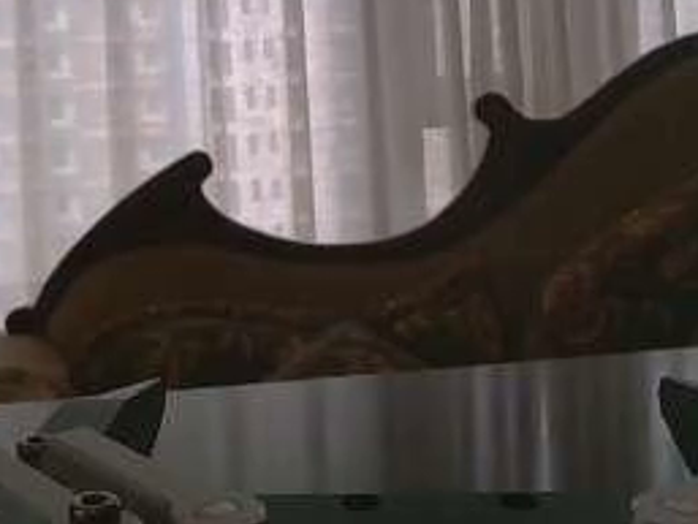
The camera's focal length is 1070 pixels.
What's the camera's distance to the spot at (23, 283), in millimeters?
2464 millimeters
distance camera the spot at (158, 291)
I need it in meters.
1.845 meters
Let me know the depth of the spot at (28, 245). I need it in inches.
97.1 inches
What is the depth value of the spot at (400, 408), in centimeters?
63.8 centimeters
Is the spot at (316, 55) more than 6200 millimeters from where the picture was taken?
Nope
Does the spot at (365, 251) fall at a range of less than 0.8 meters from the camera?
Nope
